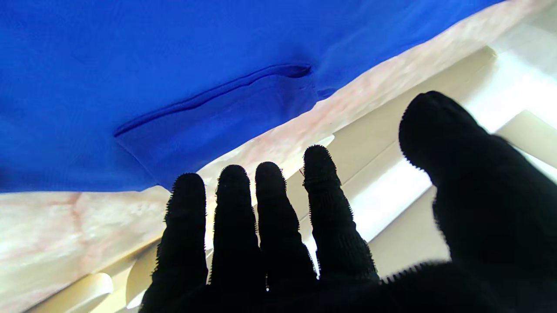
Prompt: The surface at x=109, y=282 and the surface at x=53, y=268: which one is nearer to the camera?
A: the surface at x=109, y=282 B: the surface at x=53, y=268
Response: B

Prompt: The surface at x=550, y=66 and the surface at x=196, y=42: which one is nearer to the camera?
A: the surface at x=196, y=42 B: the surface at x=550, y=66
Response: A

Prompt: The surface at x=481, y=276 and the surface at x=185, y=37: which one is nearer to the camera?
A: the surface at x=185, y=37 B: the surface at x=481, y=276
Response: B

